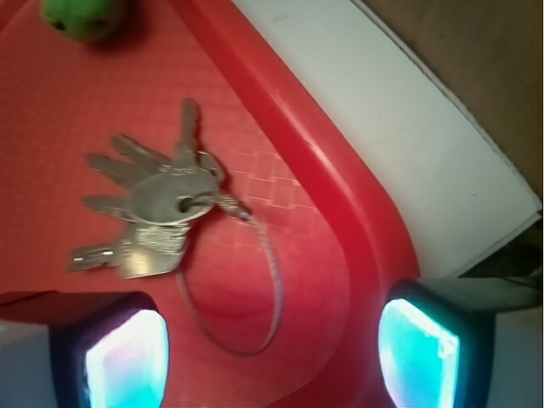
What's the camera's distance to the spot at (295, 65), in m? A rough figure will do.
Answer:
0.15 m.
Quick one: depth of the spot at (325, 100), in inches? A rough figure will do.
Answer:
6 in.
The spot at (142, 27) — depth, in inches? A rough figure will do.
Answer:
7 in.
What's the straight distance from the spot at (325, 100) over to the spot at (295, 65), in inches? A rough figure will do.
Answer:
1 in.
